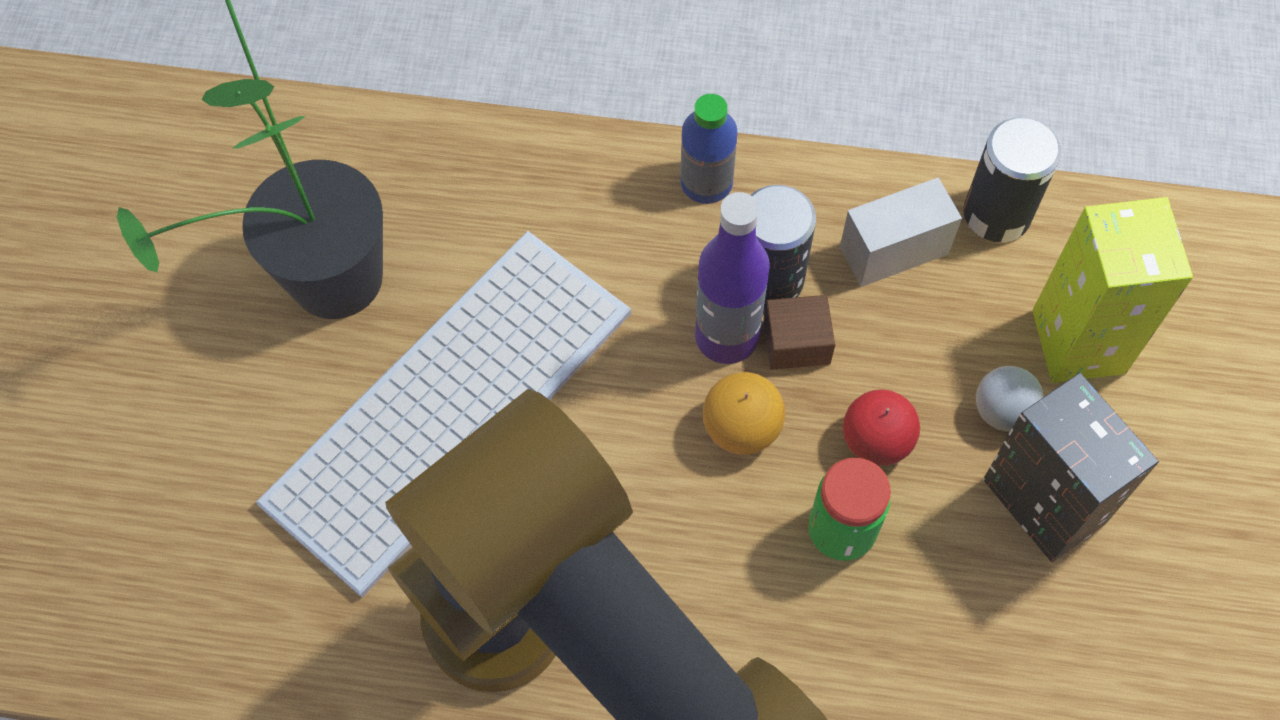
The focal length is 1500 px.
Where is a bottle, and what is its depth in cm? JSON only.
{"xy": [708, 150], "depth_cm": 137.3}
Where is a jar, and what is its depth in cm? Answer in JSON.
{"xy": [849, 509], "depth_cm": 121.4}
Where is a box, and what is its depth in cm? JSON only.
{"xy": [1111, 288], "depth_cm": 120.2}
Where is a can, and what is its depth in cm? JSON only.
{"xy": [785, 237], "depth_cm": 130.0}
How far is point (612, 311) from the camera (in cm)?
138.9
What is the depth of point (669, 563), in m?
1.30
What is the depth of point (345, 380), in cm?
138.1
